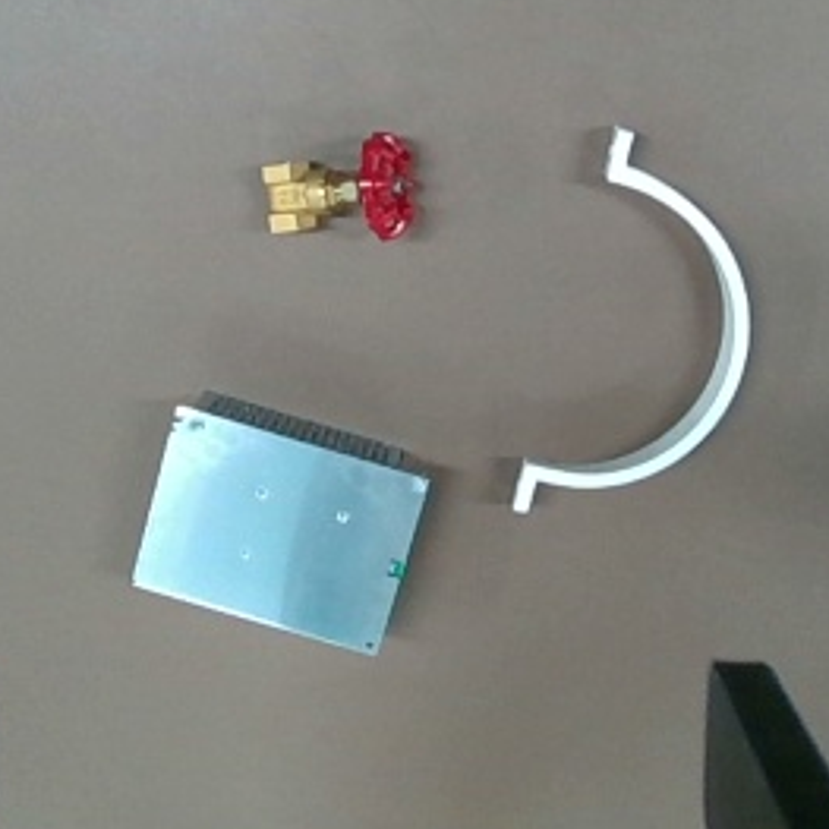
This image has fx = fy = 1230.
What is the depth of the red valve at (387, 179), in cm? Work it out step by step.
Real span ~ 4.9 cm
Edges: (387, 133), (387, 237)
Span in pixels = 237 - 133 = 104 px
Distance from the camera = focal length * real span / span in pixels = 1230 * 4.9 / 104 = 58.0 cm
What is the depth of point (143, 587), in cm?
65.7
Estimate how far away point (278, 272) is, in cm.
62.9
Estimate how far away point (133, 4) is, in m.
0.612
